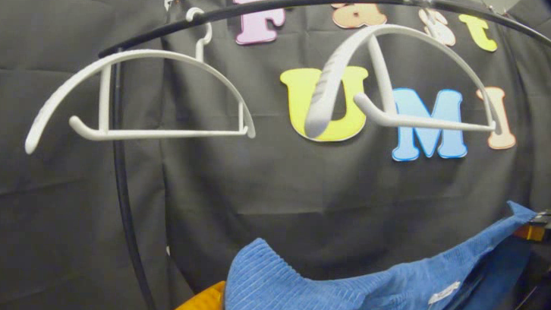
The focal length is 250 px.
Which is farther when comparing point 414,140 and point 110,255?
point 414,140

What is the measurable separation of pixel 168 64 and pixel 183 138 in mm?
403

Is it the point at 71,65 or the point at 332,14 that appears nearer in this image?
the point at 71,65

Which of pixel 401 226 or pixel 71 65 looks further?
pixel 401 226

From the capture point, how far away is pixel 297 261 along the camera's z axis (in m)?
0.808

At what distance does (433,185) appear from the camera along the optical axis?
30.39 inches

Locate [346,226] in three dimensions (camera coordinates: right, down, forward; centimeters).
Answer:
(26.4, 28.7, 82.0)

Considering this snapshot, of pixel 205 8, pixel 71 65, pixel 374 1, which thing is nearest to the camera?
pixel 374 1

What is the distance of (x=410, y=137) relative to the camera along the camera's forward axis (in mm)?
826

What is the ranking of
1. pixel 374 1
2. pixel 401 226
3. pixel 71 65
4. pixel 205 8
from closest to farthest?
1. pixel 374 1
2. pixel 71 65
3. pixel 401 226
4. pixel 205 8

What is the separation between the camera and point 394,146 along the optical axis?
0.807 metres

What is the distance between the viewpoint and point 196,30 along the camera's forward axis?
3.105 ft

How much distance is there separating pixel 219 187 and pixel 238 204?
0.331 ft

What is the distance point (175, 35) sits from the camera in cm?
95.0

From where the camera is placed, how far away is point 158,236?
78.3 centimetres

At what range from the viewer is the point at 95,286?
53.8cm

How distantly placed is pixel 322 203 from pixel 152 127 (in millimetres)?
721

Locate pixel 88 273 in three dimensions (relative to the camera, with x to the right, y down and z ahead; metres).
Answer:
(-0.605, 0.464, 0.536)

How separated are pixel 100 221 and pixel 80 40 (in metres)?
0.762

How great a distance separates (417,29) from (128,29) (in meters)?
1.298

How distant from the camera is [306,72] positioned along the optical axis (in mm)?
891

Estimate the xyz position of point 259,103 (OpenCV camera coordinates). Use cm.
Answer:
(-5.5, -21.9, 89.5)

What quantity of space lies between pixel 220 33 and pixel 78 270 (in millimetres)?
1209
